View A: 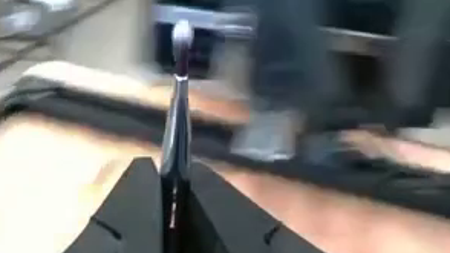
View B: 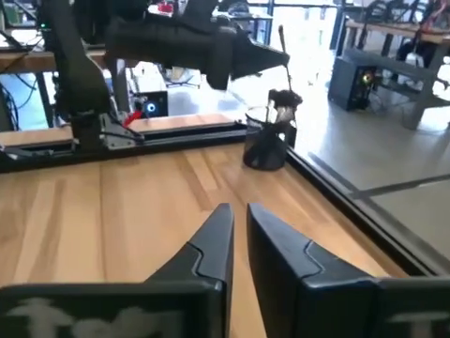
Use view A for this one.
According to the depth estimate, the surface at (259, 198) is 527 millimetres from the camera.
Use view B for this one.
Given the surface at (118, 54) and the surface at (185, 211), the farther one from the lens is the surface at (185, 211).
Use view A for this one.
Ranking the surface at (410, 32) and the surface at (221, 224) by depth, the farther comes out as the surface at (410, 32).
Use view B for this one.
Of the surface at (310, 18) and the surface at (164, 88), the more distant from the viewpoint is the surface at (310, 18).
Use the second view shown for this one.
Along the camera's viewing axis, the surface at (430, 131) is 2889 millimetres out.
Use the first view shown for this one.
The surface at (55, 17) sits 2897 millimetres from the camera.
